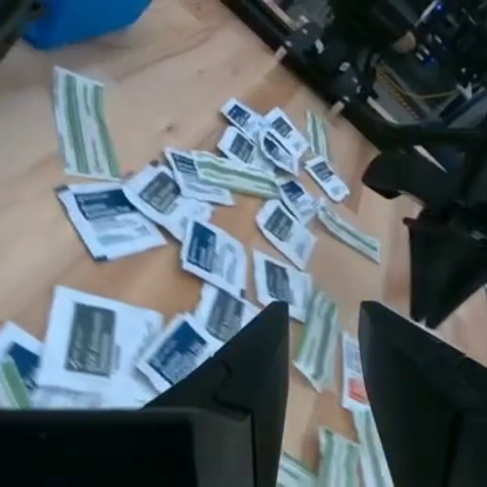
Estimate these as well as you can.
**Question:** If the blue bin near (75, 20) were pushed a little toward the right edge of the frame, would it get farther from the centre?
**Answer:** no

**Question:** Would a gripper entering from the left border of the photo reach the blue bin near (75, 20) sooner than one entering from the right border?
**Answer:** yes

